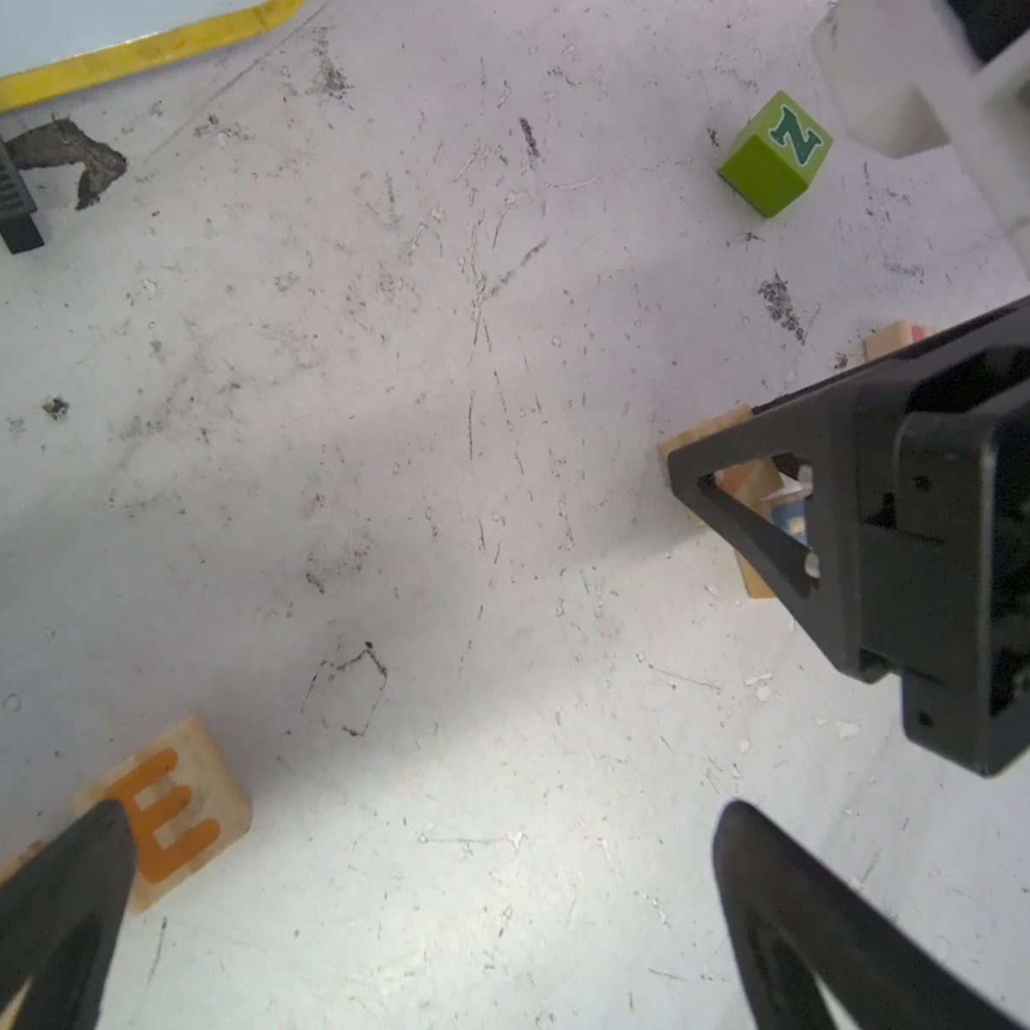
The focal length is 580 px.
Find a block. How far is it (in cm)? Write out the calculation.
Position in the image: (172, 784)
Edge pixels: (128, 758), (201, 867)
Size in pixels = √((201 - 128)² + (867 - 758)²) = 131 px
Actual size ≈ 3.0 cm
Depth = focal length × actual size / size in pixels = 580 × 3.0 / 131 = 13.3 cm
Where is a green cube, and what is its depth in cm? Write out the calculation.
Position in the image: (779, 152)
Edge pixels: (746, 128), (809, 186)
Size in pixels = √((809 - 746)² + (186 - 128)²) = 86 px
Actual size ≈ 3.2 cm
Depth = focal length × actual size / size in pixels = 580 × 3.2 / 86 = 21.6 cm
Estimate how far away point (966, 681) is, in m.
0.10
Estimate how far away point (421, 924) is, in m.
0.16
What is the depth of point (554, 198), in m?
0.21
